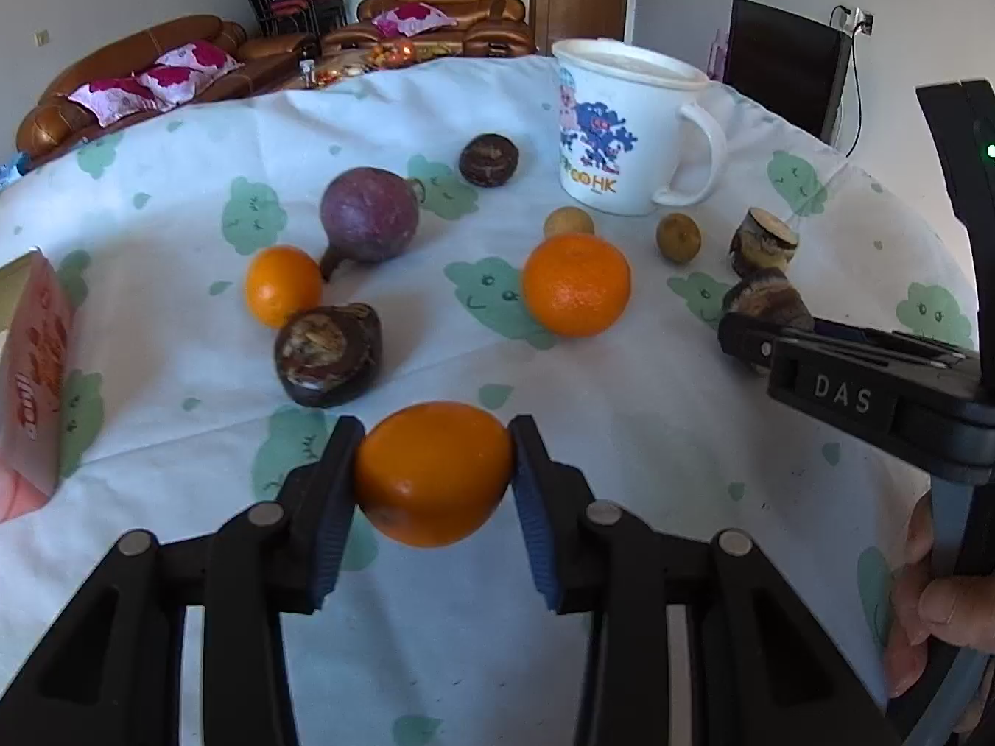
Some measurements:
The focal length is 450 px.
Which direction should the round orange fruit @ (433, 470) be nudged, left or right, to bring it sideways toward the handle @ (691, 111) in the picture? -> right
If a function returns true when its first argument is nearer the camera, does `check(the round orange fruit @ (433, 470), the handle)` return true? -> yes
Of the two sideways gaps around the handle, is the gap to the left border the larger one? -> yes
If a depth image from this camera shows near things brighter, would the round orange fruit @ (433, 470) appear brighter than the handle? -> yes
